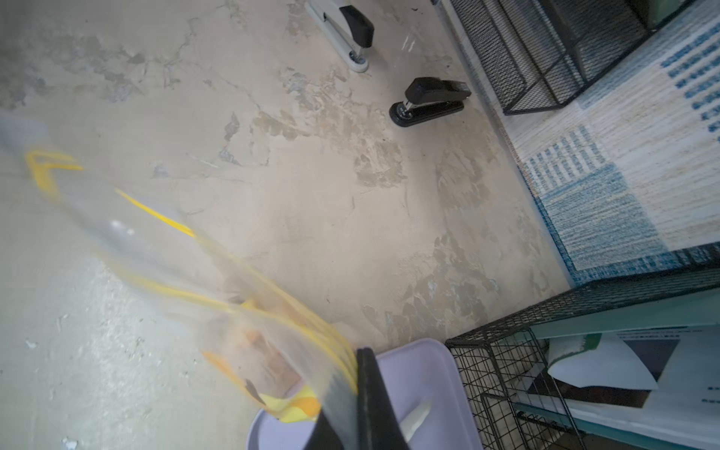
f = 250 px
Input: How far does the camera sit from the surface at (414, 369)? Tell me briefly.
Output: Somewhere near 28.8 centimeters.
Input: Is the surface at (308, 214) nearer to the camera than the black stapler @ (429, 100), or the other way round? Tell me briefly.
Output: The surface at (308, 214), I think.
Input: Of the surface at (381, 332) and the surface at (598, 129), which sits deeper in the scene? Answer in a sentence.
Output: I'd go with the surface at (598, 129).
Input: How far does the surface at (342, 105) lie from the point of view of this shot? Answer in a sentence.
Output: It's 39.3 centimeters away.
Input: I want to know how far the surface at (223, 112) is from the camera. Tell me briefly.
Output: Around 33.0 centimeters.
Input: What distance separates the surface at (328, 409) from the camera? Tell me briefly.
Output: 6.7 centimeters.
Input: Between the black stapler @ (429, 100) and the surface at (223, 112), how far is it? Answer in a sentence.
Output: It's about 29.6 centimeters.
